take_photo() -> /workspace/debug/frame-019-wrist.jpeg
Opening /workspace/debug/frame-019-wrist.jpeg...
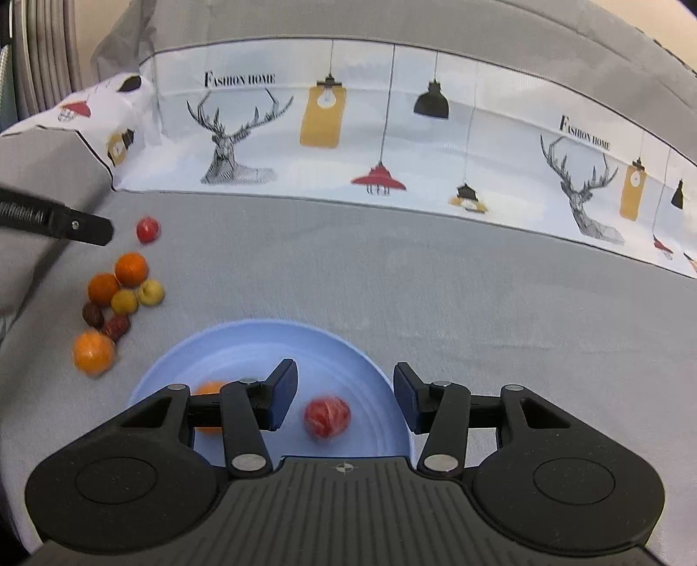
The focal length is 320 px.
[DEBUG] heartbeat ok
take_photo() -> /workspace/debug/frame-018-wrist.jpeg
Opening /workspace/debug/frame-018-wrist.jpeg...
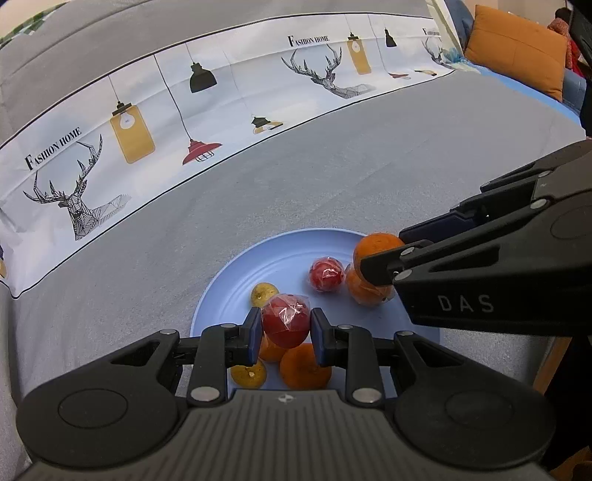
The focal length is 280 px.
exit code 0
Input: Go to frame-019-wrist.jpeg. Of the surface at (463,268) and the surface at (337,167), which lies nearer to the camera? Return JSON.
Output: {"result": "surface at (463,268)"}
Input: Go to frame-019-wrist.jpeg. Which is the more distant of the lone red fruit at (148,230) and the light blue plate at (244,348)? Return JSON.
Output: {"result": "lone red fruit"}
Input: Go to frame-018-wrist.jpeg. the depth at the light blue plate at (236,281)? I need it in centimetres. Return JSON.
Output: {"result_cm": 21.0}
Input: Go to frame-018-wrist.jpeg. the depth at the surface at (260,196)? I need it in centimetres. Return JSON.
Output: {"result_cm": 30.7}
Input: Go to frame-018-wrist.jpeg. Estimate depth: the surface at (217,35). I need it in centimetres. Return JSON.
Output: {"result_cm": 41.9}
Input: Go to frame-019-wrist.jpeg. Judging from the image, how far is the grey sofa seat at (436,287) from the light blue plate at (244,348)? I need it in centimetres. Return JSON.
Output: {"result_cm": 19.9}
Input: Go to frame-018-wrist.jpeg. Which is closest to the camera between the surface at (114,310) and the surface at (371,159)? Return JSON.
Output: {"result": "surface at (114,310)"}
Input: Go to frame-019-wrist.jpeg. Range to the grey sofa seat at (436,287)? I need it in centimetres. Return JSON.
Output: {"result_cm": 33.0}
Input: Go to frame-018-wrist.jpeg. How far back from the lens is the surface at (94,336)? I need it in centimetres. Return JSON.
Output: {"result_cm": 21.0}
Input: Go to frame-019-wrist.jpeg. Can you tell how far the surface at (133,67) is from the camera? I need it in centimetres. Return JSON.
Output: {"result_cm": 46.0}
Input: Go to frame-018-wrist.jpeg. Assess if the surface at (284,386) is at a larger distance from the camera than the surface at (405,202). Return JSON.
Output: {"result": false}
